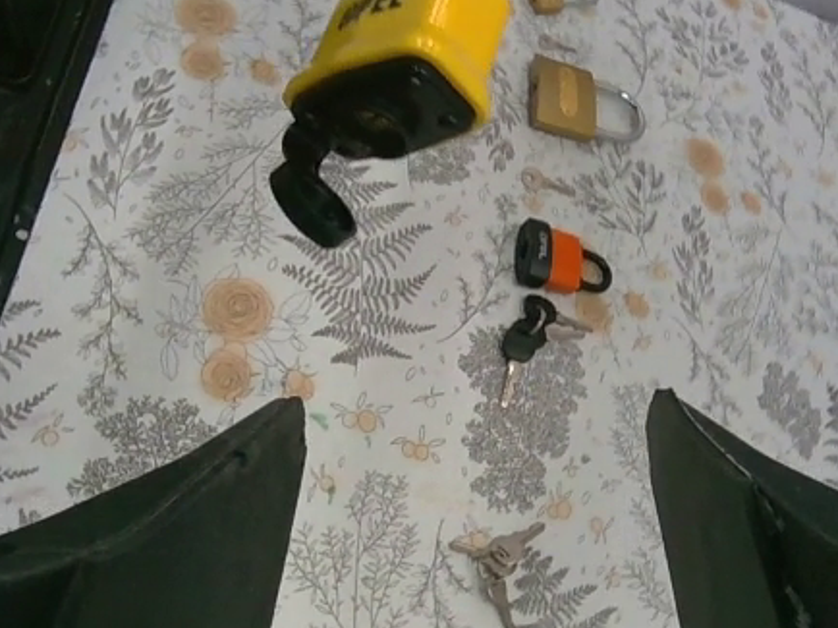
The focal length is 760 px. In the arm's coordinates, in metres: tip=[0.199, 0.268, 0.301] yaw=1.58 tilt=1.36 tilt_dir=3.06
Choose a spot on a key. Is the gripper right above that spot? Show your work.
Key: pixel (535, 182)
Going straight down, the gripper lands at: (253, 587)
Gap right in the picture ~ 0.161 m
Gap up in the picture ~ 0.291 m
Picture right, in the arm's axes = (cos(yaw), sin(yaw)) = (cos(1.58), sin(1.58)) = (-0.009, 1.000)
Picture up, in the arm's axes = (-sin(yaw), cos(yaw)) = (-1.000, -0.009)
Move = gap right * picture right + gap up * picture up = 0.161 * (-0.009, 1.000) + 0.291 * (-1.000, -0.009) = (-0.292, 0.158) m
New position = tip + move = (0.199, 0.268) + (-0.292, 0.158) = (-0.093, 0.426) m
Length of the move = sqrt((-0.292)**2 + 0.158**2) = 0.332 m
Lined up (within 0.02 m)? 0.332 >= 0.02, so no
